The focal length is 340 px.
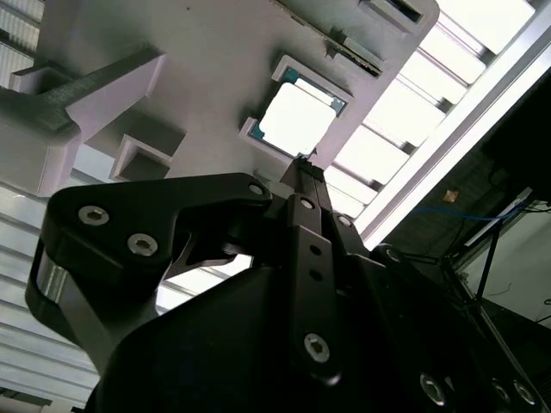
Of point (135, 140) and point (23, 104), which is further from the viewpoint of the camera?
point (135, 140)

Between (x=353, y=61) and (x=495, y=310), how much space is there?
1.539m

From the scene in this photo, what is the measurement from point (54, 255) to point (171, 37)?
19.0cm

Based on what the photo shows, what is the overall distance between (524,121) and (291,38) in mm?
1059

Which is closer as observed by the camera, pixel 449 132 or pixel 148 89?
pixel 148 89

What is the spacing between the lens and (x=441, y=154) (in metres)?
0.270

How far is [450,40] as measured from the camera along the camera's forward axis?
22.5 cm

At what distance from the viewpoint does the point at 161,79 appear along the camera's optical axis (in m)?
0.234

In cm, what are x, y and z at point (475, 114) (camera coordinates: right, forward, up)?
(15.0, 25.2, 6.8)

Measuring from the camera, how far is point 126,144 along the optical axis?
21.9 centimetres

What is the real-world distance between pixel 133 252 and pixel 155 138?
177 millimetres

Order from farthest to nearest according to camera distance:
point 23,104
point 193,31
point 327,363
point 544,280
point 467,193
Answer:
point 544,280 → point 467,193 → point 193,31 → point 23,104 → point 327,363

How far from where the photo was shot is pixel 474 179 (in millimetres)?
1136

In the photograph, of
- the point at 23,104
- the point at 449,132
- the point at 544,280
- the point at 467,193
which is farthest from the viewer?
the point at 544,280

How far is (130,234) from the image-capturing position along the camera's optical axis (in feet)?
0.249

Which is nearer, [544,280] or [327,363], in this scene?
[327,363]

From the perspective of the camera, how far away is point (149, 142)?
22.4cm

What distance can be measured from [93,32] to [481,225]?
43.89 inches

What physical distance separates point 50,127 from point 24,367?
45.4cm

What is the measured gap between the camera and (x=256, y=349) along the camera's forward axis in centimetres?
6.7

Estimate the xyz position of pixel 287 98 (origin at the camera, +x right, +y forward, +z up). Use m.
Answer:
(0.009, 0.226, 0.071)

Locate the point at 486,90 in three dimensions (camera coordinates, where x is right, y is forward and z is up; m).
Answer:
(0.153, 0.243, 0.083)

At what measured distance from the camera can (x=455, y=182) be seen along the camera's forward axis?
3.764 feet
